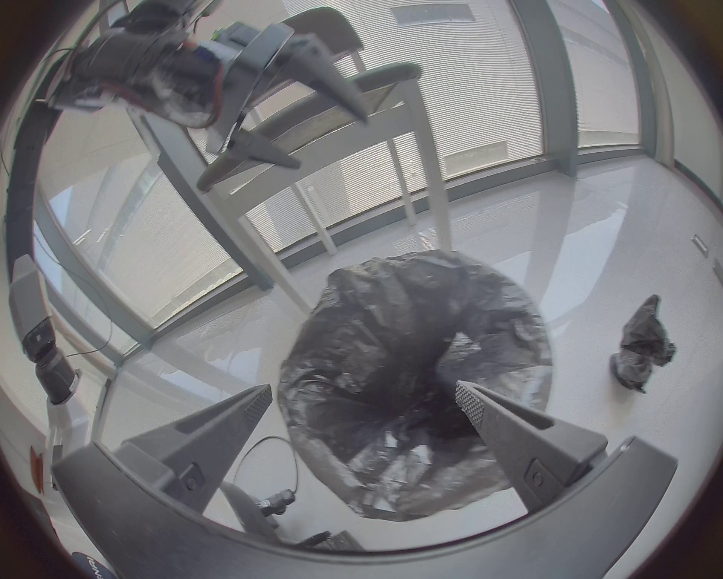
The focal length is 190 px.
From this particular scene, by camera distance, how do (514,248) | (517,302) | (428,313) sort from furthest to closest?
(514,248), (428,313), (517,302)

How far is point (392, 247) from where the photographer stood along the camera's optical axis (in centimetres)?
65.6

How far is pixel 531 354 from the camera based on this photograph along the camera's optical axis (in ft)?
0.349

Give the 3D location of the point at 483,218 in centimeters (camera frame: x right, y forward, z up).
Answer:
(41.8, 57.6, 24.3)

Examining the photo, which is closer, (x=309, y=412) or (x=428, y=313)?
(x=309, y=412)

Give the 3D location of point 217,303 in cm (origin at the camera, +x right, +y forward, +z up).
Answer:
(-78.5, 91.6, -7.4)

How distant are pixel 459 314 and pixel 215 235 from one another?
79.0cm

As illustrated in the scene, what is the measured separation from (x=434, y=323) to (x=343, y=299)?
105 mm

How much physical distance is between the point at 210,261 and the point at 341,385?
39.09 inches

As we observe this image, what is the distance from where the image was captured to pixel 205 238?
73.0cm

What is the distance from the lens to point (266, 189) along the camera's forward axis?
0.262 m

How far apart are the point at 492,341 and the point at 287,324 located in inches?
22.94

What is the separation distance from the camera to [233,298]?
2.892 feet

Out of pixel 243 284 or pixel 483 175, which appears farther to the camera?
pixel 243 284

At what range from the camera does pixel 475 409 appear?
0.233ft

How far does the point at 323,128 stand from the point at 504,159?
912 millimetres

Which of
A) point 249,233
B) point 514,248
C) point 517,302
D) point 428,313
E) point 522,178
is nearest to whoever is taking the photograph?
point 517,302

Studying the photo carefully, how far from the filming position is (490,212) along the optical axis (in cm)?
58.0

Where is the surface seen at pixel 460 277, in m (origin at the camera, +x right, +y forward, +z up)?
(0.100, 0.184, 0.013)

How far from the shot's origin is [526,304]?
124mm

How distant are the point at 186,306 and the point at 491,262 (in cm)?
154.4

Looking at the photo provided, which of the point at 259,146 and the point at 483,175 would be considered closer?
the point at 259,146

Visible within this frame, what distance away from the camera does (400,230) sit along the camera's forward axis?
70.2 cm
